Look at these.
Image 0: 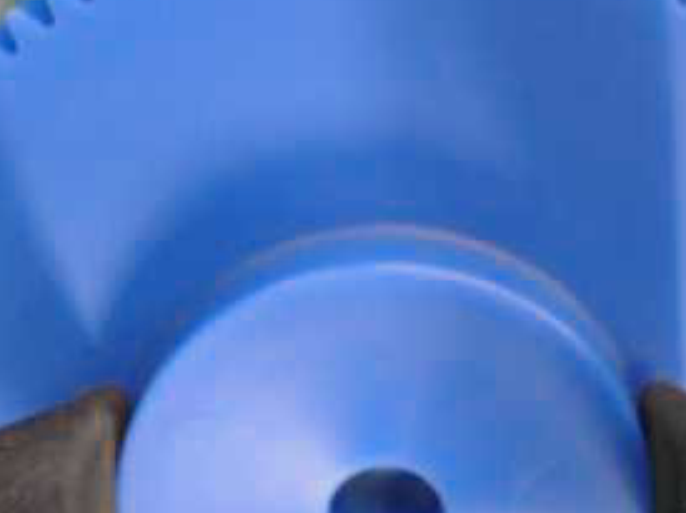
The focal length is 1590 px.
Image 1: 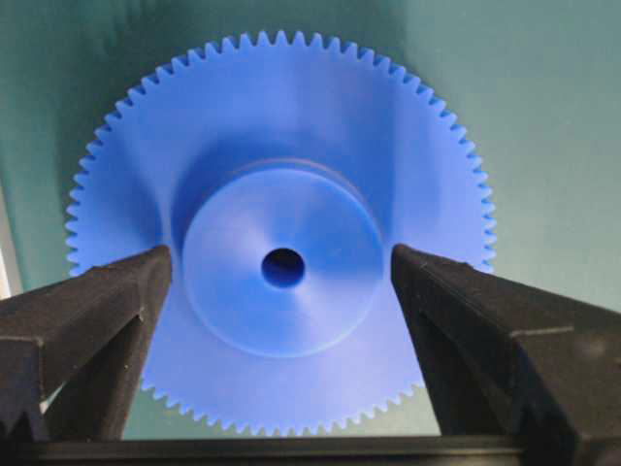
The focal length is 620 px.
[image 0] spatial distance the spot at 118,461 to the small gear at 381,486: 2.7 cm
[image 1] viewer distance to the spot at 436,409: 13.3 cm
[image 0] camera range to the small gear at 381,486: 15.7 cm
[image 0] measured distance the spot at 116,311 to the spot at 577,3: 5.4 cm
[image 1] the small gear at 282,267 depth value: 17.8 cm
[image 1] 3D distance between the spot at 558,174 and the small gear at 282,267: 9.1 cm
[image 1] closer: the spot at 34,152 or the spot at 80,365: the spot at 80,365
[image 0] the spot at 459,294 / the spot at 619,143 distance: 2.4 cm
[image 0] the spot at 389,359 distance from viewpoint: 14.7 cm
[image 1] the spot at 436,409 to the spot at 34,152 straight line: 13.4 cm
